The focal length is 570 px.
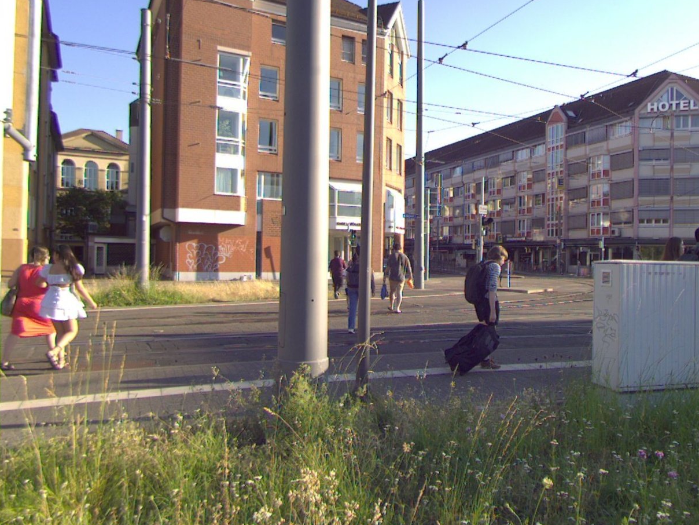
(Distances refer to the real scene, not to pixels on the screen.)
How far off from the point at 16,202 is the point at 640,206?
172ft

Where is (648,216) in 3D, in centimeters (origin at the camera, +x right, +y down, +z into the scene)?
(3025, -445, 5516)

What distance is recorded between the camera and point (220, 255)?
1386 inches

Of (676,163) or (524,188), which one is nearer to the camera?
(676,163)

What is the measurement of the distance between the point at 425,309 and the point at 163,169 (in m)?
24.0

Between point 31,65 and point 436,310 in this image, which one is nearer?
point 31,65

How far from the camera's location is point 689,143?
5342 centimetres

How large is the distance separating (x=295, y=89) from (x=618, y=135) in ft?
201

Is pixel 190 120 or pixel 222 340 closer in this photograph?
pixel 222 340

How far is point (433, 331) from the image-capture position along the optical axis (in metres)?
10.4

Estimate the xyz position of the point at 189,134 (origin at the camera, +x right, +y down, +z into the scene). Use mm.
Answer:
(-9118, -7069, 33367)

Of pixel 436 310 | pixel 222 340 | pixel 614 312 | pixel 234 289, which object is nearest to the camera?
pixel 614 312

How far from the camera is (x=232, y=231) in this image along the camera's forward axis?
3552 cm

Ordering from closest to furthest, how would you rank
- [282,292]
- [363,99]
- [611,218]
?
[282,292], [363,99], [611,218]

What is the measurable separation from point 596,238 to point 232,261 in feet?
106

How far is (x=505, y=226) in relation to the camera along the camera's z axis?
76.9 m

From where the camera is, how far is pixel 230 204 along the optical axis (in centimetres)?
3440

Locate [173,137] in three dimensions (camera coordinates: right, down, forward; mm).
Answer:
(-10176, -7027, 33954)

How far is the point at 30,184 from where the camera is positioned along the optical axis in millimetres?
35700

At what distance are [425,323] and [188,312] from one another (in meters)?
5.65

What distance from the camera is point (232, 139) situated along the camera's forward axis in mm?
34543

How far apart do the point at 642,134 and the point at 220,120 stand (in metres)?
43.0

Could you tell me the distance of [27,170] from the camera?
3329 centimetres
